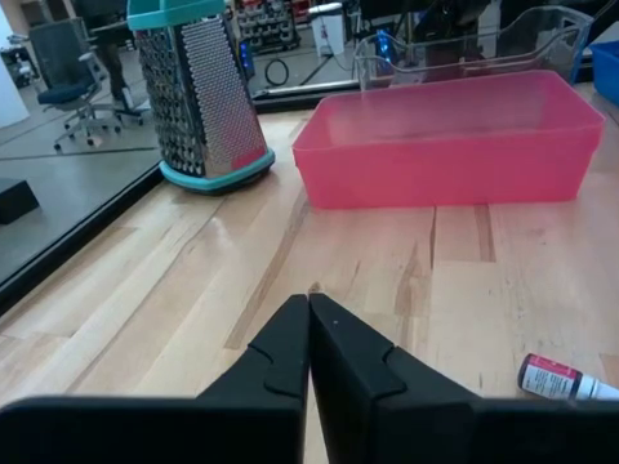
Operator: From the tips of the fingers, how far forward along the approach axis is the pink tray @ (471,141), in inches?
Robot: About 10 in, forward only.
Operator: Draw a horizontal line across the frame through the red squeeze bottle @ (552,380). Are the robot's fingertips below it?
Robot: No.
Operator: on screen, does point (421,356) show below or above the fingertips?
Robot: In the image, point (421,356) is below the fingertips.
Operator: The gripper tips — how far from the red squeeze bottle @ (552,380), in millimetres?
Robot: Looks like 165 mm.
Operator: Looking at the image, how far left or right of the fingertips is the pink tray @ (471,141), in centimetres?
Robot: Something like 15 cm to the right.
